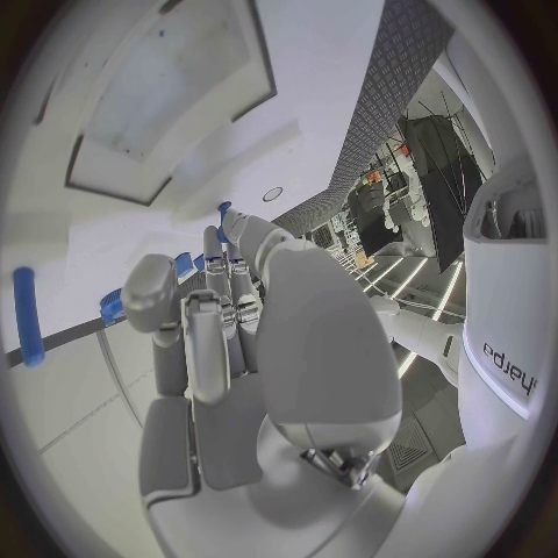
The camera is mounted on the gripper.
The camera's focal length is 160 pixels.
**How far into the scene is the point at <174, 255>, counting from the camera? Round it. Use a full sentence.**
From the lens, the point at <174, 255> is about 16 cm away.

